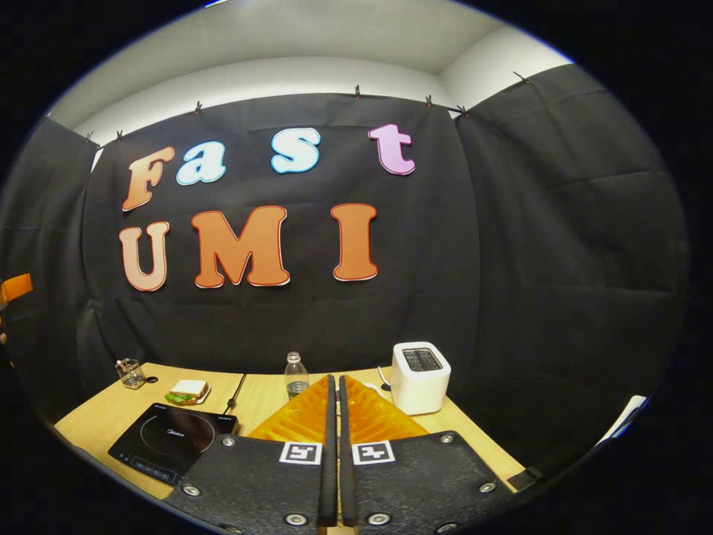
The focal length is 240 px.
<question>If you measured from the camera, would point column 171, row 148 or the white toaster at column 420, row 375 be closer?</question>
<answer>The white toaster at column 420, row 375</answer>
